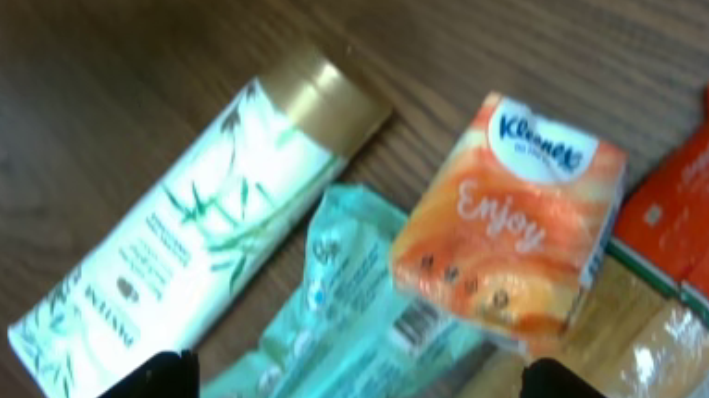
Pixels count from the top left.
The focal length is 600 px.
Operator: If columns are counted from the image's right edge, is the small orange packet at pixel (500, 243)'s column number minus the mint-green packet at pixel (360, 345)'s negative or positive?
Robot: negative
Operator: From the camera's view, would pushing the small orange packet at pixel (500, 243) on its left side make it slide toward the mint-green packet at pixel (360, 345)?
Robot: no
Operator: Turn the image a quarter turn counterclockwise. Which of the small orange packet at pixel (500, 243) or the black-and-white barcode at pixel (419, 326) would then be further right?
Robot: the black-and-white barcode
